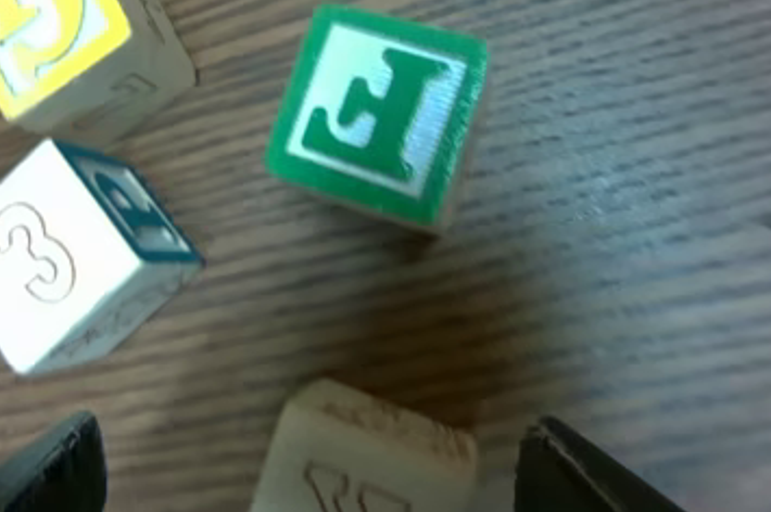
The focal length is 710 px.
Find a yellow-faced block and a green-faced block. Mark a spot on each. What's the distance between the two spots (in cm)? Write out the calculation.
Yellow-faced block: pixel (83, 61), depth ≈ 12.5 cm
Green-faced block: pixel (372, 124), depth ≈ 11.0 cm
Offset across the image ≈ 5.1 cm
Depth offset = 12.5 − 11.0 = 1.5 cm
Total distance = √(offset across the image² + depth offset²) = √(5.1² + 1.5²) = 5.3 cm
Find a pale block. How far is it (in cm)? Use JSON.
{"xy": [368, 480], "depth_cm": 10.4}
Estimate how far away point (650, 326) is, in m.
0.12
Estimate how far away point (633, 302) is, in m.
0.13
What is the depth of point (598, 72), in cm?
13.3
